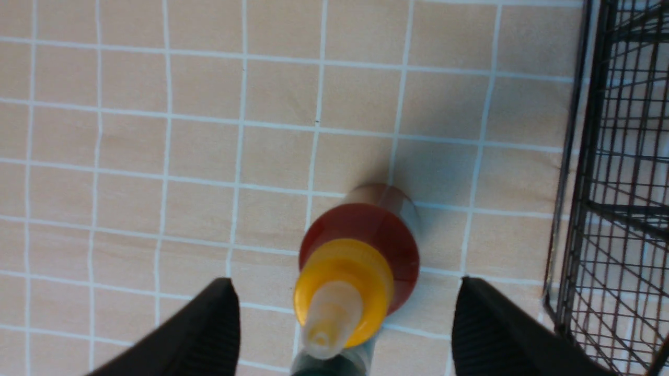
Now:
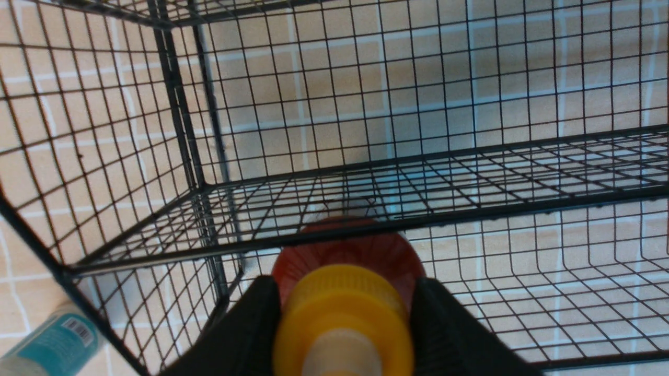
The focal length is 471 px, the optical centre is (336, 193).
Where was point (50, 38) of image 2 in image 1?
[428, 34]
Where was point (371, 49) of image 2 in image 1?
out of view
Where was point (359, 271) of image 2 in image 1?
on the gripper
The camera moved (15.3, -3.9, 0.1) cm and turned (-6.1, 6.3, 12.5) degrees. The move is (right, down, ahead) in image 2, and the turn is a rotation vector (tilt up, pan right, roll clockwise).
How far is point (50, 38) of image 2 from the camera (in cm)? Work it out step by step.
Same point in image 1: (428, 34)
Lens distortion: small
Corrected for the turn = (428, 34) rotated by (6.1, -6.3, -12.5) degrees = (335, -33)
Shift in x = 335 - 50 = 285 px
Pixels from centre = 335 - 336 = -1 px
Depth = (focal length × move right - pixels from centre × move ahead) / shift = (471 × 15.3 - (-1) × 0.1) / 285 = (7206.3 - (-0.1)) / 285 = 7206.4 / 285 = 25.3 cm
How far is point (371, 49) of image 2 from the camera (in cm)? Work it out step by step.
Same point in image 1: out of view, so can't triangulate
Depth by eye ≈ 25.4 cm
